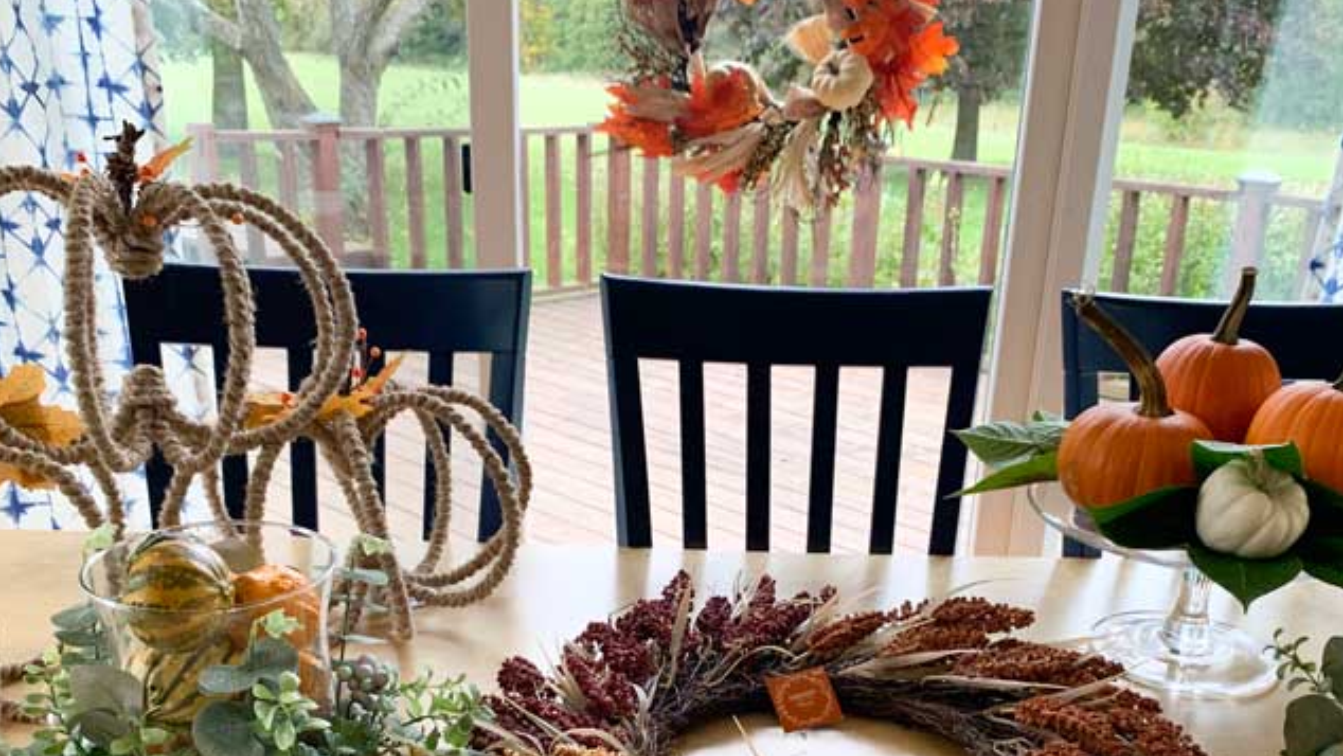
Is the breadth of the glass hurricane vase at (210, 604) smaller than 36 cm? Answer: yes
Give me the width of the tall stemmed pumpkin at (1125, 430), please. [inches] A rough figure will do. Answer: 4 in
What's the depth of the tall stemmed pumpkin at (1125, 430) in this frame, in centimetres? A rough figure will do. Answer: 144 cm
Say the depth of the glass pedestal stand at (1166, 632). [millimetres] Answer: 1621 mm
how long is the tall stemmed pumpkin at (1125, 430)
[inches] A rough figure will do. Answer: 6 in
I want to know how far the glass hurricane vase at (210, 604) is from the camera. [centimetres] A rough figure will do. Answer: 118 cm
